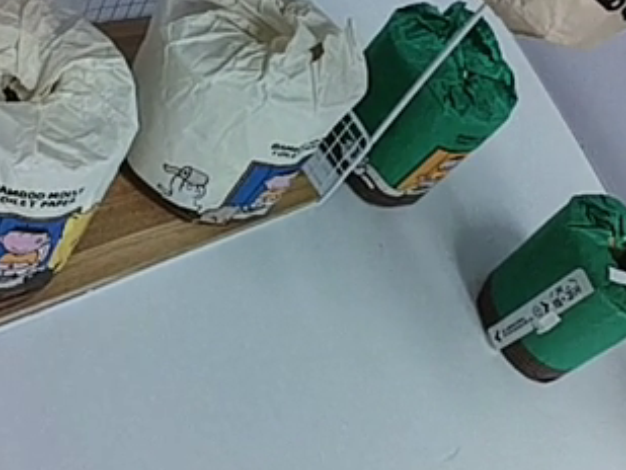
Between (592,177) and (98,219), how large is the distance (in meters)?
0.56

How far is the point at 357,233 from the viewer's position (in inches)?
20.12

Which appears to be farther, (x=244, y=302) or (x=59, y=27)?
(x=244, y=302)

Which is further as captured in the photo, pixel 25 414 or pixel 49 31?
pixel 25 414

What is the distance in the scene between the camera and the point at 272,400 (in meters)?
0.41

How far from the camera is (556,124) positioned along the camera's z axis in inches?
29.91

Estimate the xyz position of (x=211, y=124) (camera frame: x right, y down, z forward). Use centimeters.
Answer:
(-5.3, -5.8, 35.7)

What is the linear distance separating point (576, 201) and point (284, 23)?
0.826ft

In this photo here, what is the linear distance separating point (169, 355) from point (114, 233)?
0.08 m

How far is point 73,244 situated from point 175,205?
85 millimetres

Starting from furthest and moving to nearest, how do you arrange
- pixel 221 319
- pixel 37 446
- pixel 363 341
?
1. pixel 363 341
2. pixel 221 319
3. pixel 37 446

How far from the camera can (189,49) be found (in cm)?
34.0

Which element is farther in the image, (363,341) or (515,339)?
(515,339)

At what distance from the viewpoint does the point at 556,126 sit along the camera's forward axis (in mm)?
756

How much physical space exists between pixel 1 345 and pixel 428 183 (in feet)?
1.08

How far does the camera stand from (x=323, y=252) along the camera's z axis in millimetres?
487

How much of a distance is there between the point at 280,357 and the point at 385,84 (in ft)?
0.67

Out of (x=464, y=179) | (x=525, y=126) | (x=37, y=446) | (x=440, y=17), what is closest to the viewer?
(x=37, y=446)

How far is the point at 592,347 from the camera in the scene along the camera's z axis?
1.570ft

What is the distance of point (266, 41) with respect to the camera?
0.37 m

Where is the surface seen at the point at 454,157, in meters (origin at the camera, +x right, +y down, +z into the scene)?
(0.104, -0.057, 0.496)

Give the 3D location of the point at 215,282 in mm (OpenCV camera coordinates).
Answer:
(-61, 30, 429)

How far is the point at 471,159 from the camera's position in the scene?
63.7 cm
